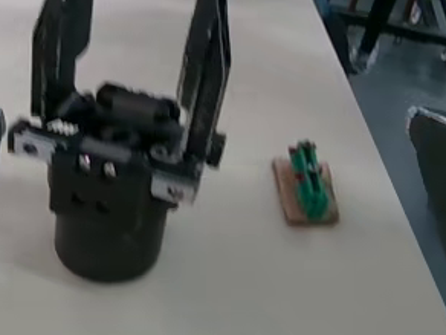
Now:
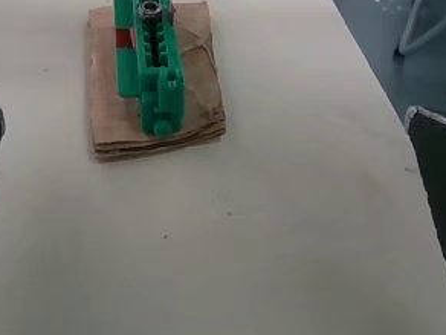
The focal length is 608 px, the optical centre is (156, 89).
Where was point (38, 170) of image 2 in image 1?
[266, 227]
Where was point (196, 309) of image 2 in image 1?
[332, 284]
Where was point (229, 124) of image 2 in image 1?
[340, 221]
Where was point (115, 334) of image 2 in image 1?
[305, 286]
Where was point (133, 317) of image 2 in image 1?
[310, 282]
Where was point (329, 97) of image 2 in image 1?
[383, 216]
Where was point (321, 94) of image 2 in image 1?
[380, 214]
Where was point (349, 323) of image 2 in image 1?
[386, 297]
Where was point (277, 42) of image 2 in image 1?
[360, 187]
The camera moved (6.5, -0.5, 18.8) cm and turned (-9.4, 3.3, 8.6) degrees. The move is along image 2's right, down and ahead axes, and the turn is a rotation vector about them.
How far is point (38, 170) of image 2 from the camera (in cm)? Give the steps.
In image 1: (266, 227)
Lens distortion: small
Without the rotation = (266, 227) rotated by (9.4, -3.3, -8.6) degrees = (240, 110)
Shift in x = 240 - 38 = 202 px
Pixels from centre = 240 - 156 = 84 px
Depth = (focal length * move right - pixels from centre * move ahead) / shift = (608 * 6.5 - 84 * 18.8) / 202 = (3952 - 1579.2) / 202 = 2372.8 / 202 = 11.7 cm
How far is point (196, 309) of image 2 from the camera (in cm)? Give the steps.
In image 1: (332, 284)
Lens distortion: small
Without the rotation = (332, 284) rotated by (9.4, -3.3, -8.6) degrees = (308, 153)
Shift in y = 153 - 309 = -156 px
Pixels from centre = 153 - 89 = 64 px
Depth = (focal length * move down - pixels from centre * move ahead) / shift = (608 * (-0.5) - 64 * 18.8) / (-156) = (-304 - 1203.2) / (-156) = -1507.2 / (-156) = 9.7 cm
